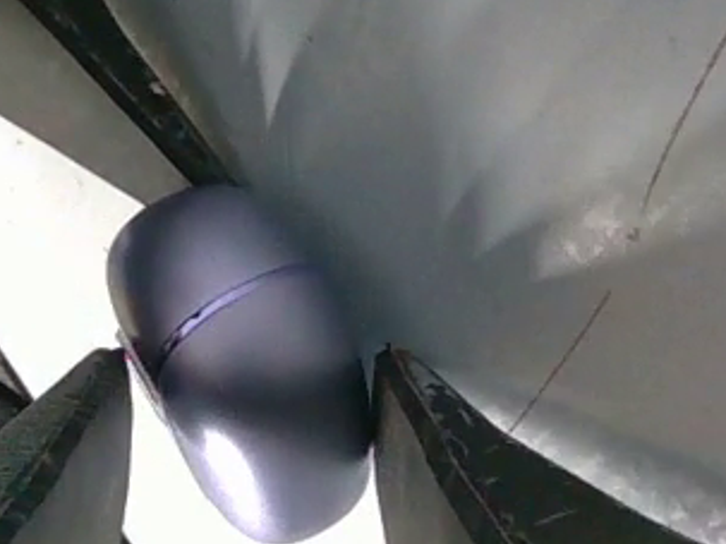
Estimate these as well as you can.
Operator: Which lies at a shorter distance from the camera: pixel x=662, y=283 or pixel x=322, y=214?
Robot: pixel x=662, y=283
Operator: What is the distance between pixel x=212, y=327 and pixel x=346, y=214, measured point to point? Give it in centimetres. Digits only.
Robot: 2.6
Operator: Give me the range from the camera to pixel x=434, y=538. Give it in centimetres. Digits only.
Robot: 9.9
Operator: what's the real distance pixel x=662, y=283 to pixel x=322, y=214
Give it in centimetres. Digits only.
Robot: 5.8
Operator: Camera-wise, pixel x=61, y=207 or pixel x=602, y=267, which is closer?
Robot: pixel x=602, y=267
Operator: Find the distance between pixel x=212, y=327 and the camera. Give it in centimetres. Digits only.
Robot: 13.6
